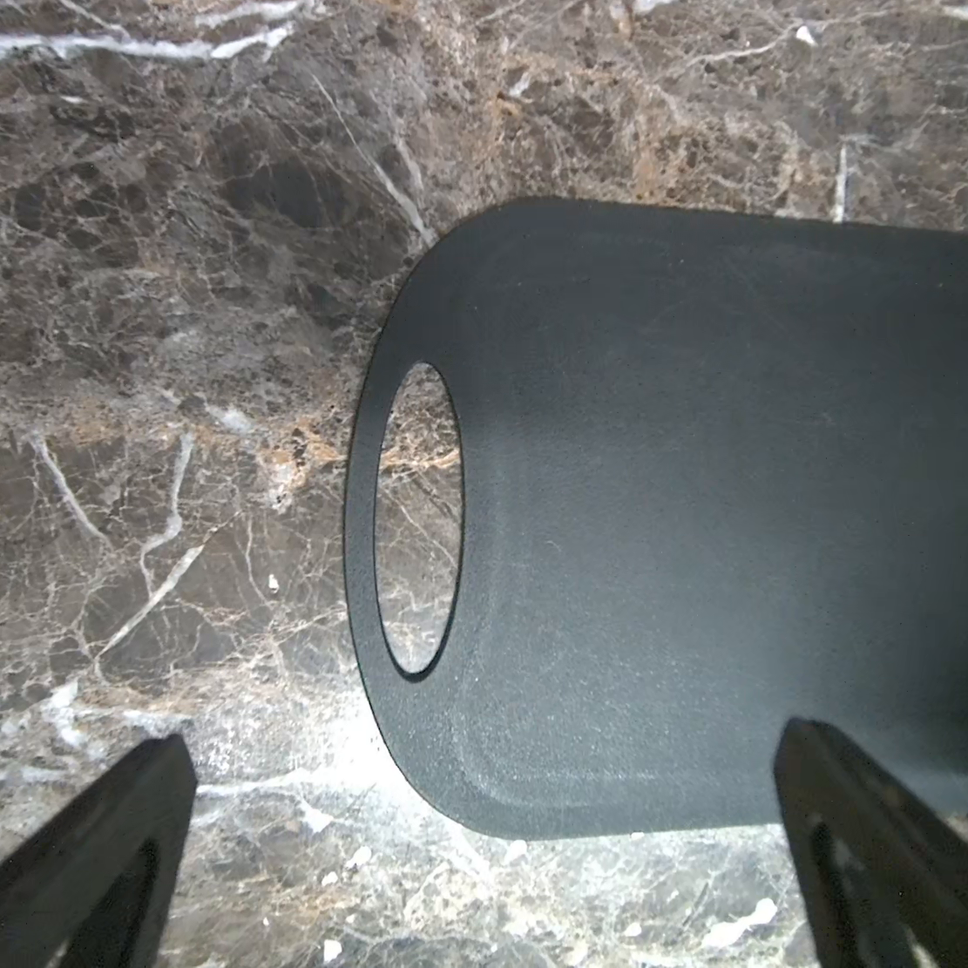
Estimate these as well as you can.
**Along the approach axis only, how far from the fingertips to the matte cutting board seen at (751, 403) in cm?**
13.6 centimetres.

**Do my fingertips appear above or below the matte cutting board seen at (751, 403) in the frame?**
Below.

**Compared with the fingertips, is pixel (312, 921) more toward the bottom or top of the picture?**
Bottom.

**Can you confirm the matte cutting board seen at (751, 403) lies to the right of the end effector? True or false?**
True.

